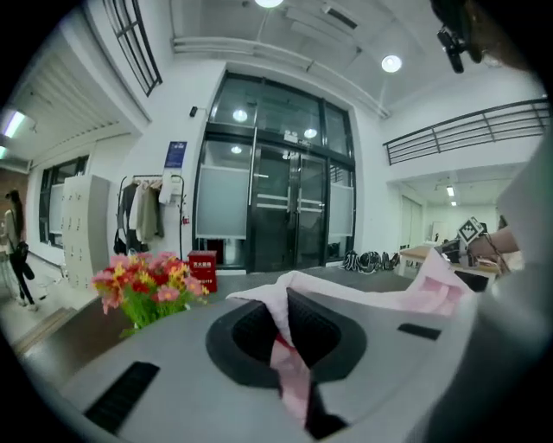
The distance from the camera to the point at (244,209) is 2.23 meters.
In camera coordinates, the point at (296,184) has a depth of 2.49 meters.
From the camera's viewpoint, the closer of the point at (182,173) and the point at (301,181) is the point at (182,173).
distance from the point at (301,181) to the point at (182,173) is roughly 2.07 meters
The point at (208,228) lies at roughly 2.06 meters from the camera.
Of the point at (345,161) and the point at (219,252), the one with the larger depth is the point at (345,161).
